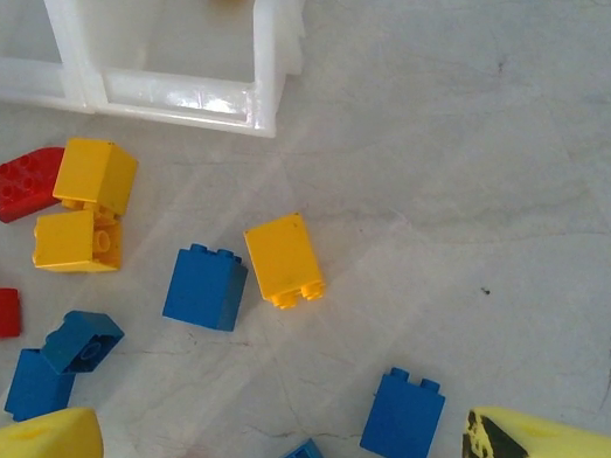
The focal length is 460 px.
**Question:** What lateral correction lines the TCP up with the blue brick at (404,414)?
(A) 6 cm to the left
(B) 6 cm to the right
**Answer:** B

**Question:** What lateral correction lines the TCP up with the blue lego at (207,283)?
(A) 4 cm to the left
(B) 4 cm to the right
**Answer:** A

**Question:** Need depth of the blue lego at (207,283) from the camera.
(A) 10 cm
(B) 24 cm
(C) 16 cm
(D) 38 cm
**Answer:** B

